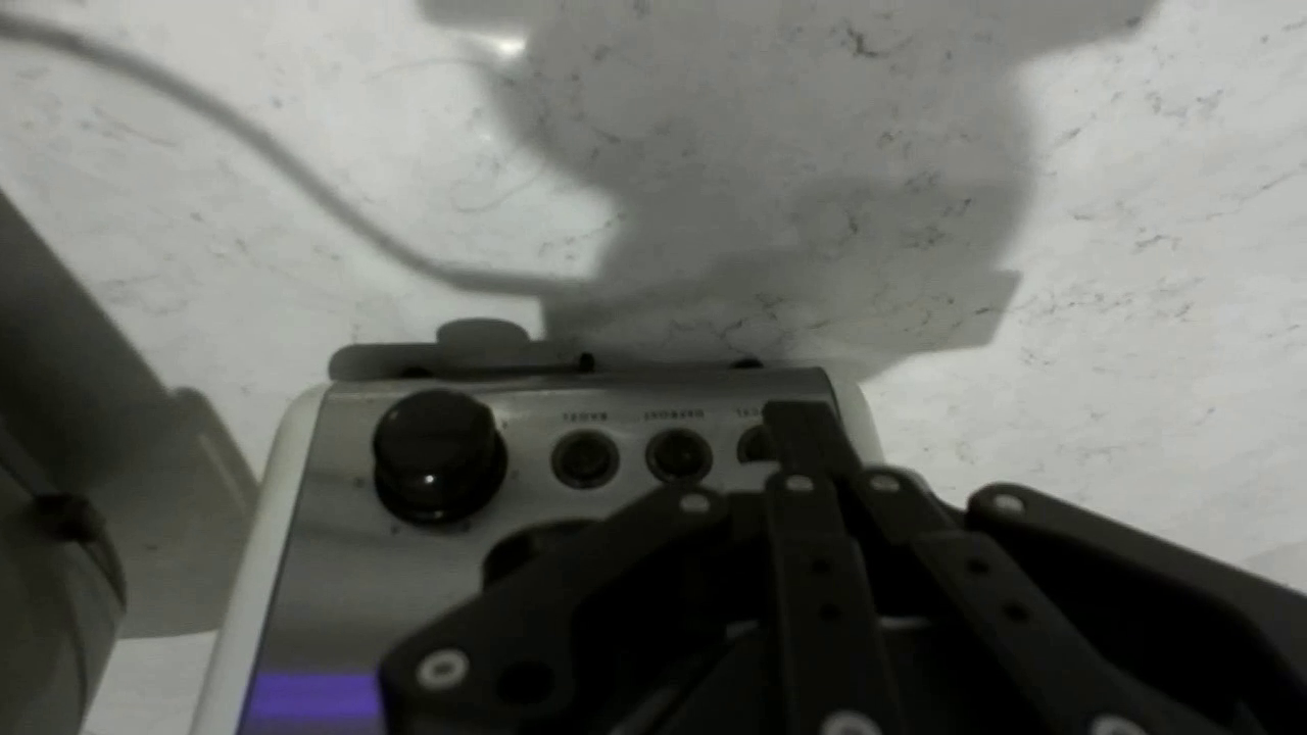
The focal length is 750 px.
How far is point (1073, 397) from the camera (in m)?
0.257
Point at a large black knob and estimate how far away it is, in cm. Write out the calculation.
Position in the image: (437, 445)
Opposite edges: (435, 390), (444, 522)
Apparent size = √((444 − 435)² + (522 − 390)²) = 132 px
Physical size ≈ 3.1 cm
Depth = focal length × physical size / apparent size = 750 × 3.1 / 132 = 17.6 cm
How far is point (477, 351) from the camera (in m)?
0.211
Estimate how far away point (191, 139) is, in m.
0.153
